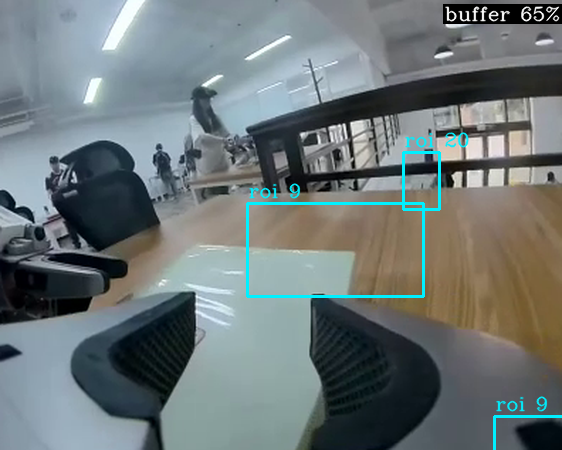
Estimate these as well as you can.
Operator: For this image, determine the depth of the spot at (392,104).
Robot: 0.52m
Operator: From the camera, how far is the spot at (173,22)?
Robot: 2.63m
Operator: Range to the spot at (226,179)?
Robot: 1.54m
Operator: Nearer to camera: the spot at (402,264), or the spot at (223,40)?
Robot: The spot at (402,264)
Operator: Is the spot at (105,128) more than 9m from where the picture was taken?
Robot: No
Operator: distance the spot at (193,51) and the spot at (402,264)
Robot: 6.04m
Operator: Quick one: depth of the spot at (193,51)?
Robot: 3.92m
